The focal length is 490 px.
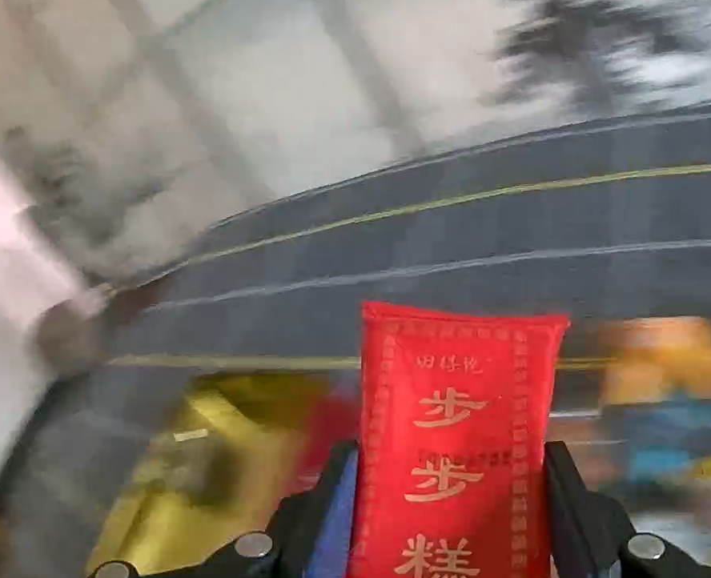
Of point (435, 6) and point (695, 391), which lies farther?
point (435, 6)

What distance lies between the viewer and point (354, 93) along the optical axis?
1144mm

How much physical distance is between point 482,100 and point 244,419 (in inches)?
34.44

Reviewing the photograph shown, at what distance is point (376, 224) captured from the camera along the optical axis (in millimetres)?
575

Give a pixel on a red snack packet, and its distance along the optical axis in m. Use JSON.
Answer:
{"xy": [454, 488], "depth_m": 0.097}

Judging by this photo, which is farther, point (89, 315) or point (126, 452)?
point (89, 315)

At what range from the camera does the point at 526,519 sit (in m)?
0.090

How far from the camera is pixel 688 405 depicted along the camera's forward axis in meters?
0.205

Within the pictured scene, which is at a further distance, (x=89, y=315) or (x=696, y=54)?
(x=89, y=315)

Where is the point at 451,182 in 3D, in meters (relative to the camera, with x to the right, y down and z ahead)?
(0.109, -0.125, 0.558)

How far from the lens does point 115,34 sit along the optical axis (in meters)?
1.190

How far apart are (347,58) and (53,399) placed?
9.572ft

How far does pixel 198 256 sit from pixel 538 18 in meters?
0.782

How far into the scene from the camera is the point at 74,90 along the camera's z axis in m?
1.407

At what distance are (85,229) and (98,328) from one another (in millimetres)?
1122

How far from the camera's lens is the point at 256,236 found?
758 millimetres

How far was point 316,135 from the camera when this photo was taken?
126.9 cm

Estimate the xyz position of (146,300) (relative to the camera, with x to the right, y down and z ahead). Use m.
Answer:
(-1.053, 0.043, 2.305)
